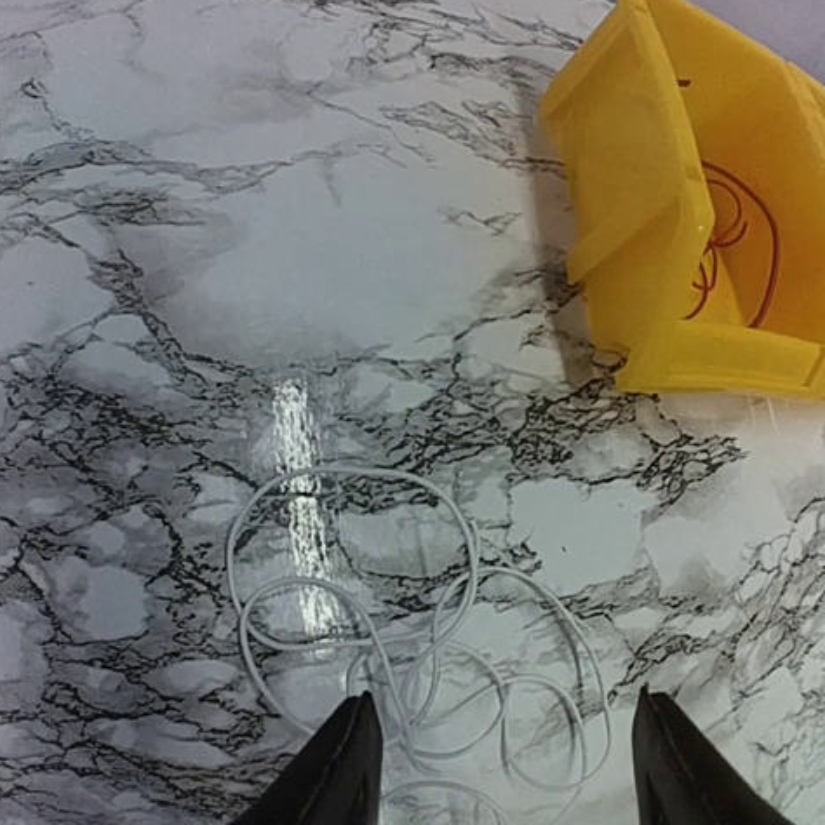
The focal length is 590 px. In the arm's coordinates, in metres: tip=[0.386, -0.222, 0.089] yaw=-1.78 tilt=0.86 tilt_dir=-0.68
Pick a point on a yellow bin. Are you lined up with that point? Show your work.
Yellow bin: pixel (648, 199)
Going straight down, the gripper lands at: (383, 673)
Offset right in the image ≈ 0.067 m
Offset up in the image ≈ 0.149 m
Image right, in the arm's axes = (cos(yaw), sin(yaw)) = (cos(-1.78), sin(-1.78)) = (-0.208, -0.978)
Image up, in the arm's axes = (-sin(yaw), cos(yaw)) = (0.978, -0.208)
Move = offset right · image right + offset up · image up = 0.067 · (-0.208, -0.978) + 0.149 · (0.978, -0.208) = (0.132, -0.097) m
Target = tip + move = (0.386, -0.222) + (0.132, -0.097) = (0.518, -0.319) m
Distance to move = √(0.132² + (-0.097)²) = 0.164 m
Lined up (within 0.02 m)? 0.164 ≥ 0.02, so no
